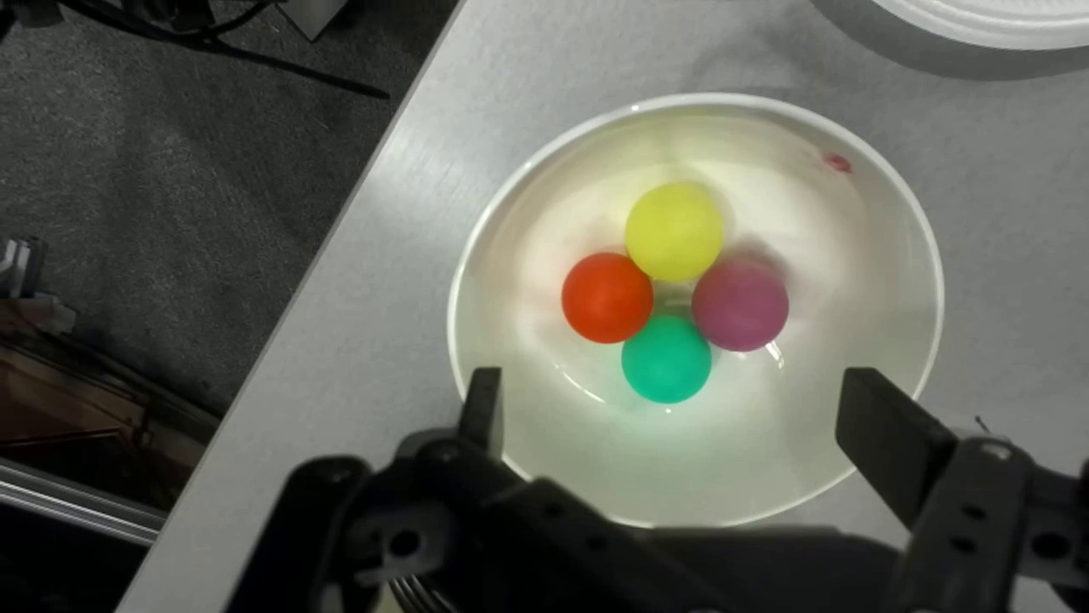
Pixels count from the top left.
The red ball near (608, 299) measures 3.9 centimeters across.
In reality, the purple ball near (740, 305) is 3.9 centimeters wide.
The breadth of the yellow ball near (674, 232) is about 3.9 centimeters.
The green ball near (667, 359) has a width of 3.8 centimeters.
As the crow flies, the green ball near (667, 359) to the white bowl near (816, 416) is 6.8 centimeters.
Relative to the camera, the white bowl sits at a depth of 26.6 centimeters.
